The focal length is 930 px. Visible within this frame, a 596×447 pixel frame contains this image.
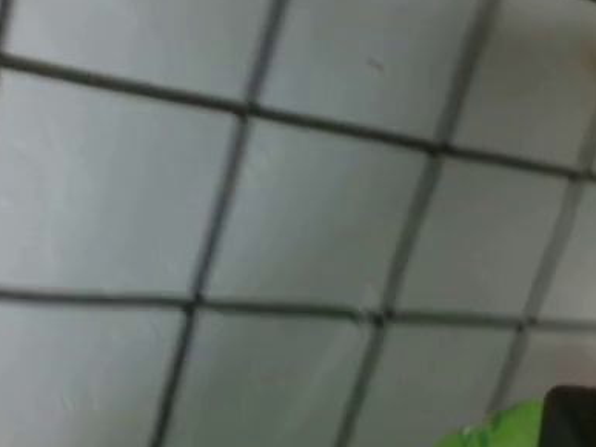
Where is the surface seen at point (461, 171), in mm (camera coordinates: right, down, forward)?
(38, -12, 217)

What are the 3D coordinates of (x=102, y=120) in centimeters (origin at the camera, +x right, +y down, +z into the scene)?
(-3.5, -1.8, 16.5)

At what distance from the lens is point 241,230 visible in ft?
0.618

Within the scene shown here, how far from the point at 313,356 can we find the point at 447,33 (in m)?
0.077

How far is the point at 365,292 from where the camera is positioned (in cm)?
21.2

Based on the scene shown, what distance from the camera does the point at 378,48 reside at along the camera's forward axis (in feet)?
0.631

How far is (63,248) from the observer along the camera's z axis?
0.553 ft

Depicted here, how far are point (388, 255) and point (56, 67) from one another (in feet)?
0.295

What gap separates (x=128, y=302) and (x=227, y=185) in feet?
0.098

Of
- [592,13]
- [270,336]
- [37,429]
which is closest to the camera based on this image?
[37,429]

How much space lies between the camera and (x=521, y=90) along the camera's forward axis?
0.219 metres

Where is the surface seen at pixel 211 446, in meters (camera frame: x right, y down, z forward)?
(-0.019, 0.049, 0.202)

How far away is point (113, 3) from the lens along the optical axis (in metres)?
0.159

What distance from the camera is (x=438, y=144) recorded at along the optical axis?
0.689 feet

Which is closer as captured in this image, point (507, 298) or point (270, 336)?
point (270, 336)

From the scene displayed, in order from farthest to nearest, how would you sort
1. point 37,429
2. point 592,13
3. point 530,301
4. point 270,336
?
1. point 530,301
2. point 592,13
3. point 270,336
4. point 37,429

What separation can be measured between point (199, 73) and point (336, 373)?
3.19 inches

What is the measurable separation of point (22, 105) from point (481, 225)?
4.59 inches

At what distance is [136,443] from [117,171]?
0.059 m

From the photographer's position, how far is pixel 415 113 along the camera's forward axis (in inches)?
8.01

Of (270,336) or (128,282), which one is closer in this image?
(128,282)

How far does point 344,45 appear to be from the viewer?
0.616 feet

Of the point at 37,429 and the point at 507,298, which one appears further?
the point at 507,298
